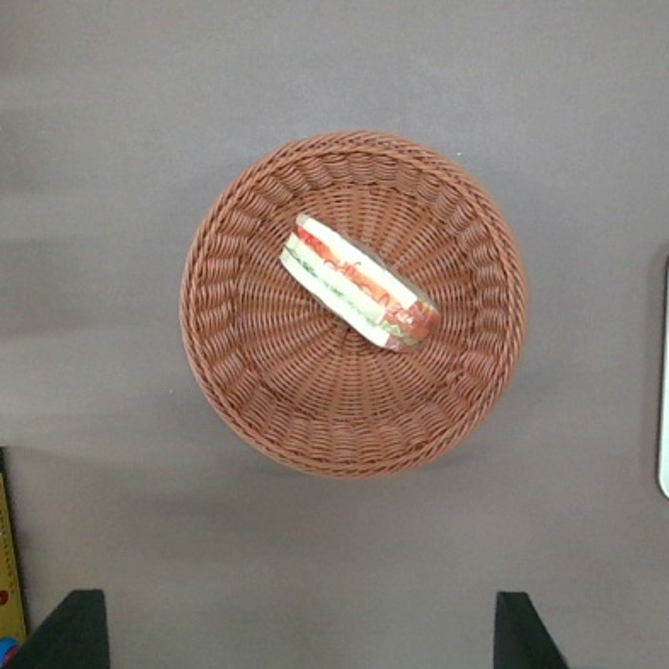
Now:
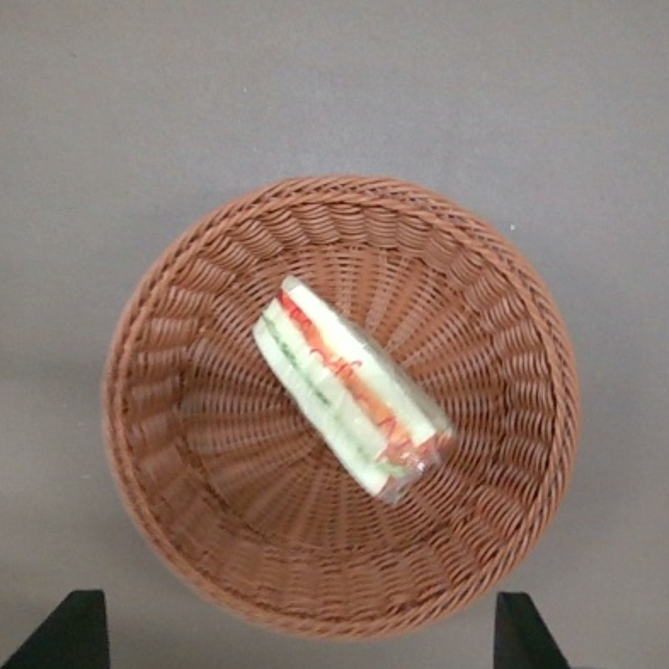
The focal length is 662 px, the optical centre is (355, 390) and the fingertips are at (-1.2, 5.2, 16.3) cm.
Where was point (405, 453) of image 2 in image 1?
[399, 314]
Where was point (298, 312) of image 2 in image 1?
[311, 238]
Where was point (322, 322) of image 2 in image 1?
[329, 240]
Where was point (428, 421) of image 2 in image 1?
[411, 292]
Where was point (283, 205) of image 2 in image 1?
[288, 162]
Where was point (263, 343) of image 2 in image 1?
[288, 264]
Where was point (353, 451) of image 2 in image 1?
[363, 322]
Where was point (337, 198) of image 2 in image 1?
[326, 150]
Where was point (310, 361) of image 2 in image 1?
[325, 269]
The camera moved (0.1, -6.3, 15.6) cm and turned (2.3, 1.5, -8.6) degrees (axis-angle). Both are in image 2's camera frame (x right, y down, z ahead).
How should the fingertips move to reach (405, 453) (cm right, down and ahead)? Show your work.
Match in image 1: (399, 314)
Lens distortion: small
Corrected for the turn = (399, 314) rotated by (-2.3, -1.5, 8.6) degrees = (390, 347)
Shift in y = 347 - 453 = -106 px
Pixels from centre = 347 - 390 = -43 px
Depth = (focal length * move down - pixels from centre * move ahead) / shift = (662 * (-6.3) - (-43) * 15.6) / (-106) = (-4170.6 - (-670.8)) / (-106) = -3499.8 / (-106) = 33.0 cm
Right of the camera = (x - centre x) * depth / focal length = (405 - 355) * 33.0 / 662 = 2.5 cm
Down from the camera = (y - centre y) * depth / focal length = (453 - 390) * 33.0 / 662 = 3.1 cm
From the fingertips = (right, down, depth) - fingertips = (2.5, 3.1, 33.0) - (-1.2, 5.2, 16.3) = (3.7, -2.1, 16.7) cm
Would closing now pinch that exact spot? no
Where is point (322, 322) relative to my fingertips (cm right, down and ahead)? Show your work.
Match in image 1: (329, 240)
Lens distortion: small
Corrected for the turn = (329, 240) rotated by (-2.3, -1.5, 8.6) degrees = (333, 264)
Shift in y = 264 - 322 = -58 px
Pixels from centre = 264 - 390 = -126 px
Depth = (focal length * move down - pixels from centre * move ahead) / shift = (662 * (-6.3) - (-126) * 15.6) / (-58) = (-4170.6 - (-1965.6)) / (-58) = -2205 / (-58) = 38.0 cm
Right of the camera = (x - centre x) * depth / focal length = (322 - 355) * 38.0 / 662 = -1.9 cm
Down from the camera = (y - centre y) * depth / focal length = (322 - 390) * 38.0 / 662 = -3.9 cm
From the fingertips = (right, down, depth) - fingertips = (-1.9, -3.9, 38.0) - (-1.2, 5.2, 16.3) = (-0.7, -9.1, 21.7) cm
Would closing now pinch that exact spot? no
